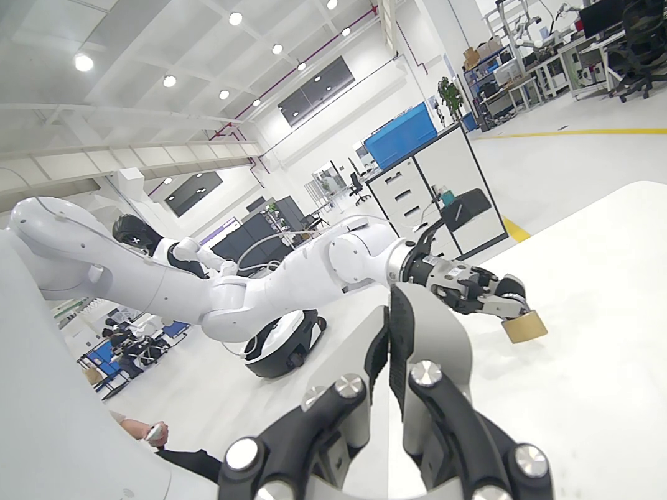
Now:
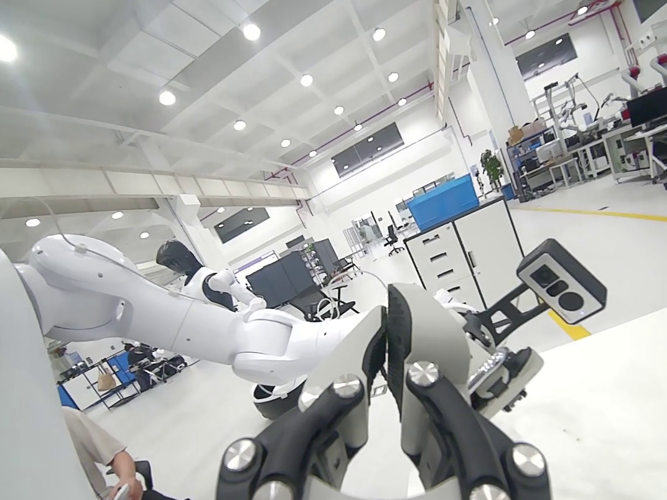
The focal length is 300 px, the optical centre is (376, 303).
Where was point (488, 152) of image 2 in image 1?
[444, 79]
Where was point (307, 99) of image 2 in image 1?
[240, 40]
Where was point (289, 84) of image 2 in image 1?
[216, 25]
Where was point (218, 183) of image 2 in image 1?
[158, 150]
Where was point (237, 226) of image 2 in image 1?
[190, 195]
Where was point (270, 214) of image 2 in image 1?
[222, 177]
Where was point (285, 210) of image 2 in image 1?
[238, 171]
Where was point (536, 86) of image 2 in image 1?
[487, 0]
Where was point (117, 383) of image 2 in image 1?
[103, 376]
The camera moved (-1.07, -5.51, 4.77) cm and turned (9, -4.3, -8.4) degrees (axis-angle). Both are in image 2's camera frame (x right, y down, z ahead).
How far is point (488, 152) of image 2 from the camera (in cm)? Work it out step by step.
Same point in image 1: (444, 79)
Lens distortion: small
With the camera's turn undone = (444, 79) rotated by (-9, 4.3, 8.4) degrees = (487, 154)
Parallax in y = 154 - 152 = 2 px, too small to triangulate
Depth by eye ≈ 639.6 cm
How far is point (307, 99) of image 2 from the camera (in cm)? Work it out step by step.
Same point in image 1: (240, 40)
Lens distortion: too large to triangulate
Depth by eye ≈ 551.3 cm
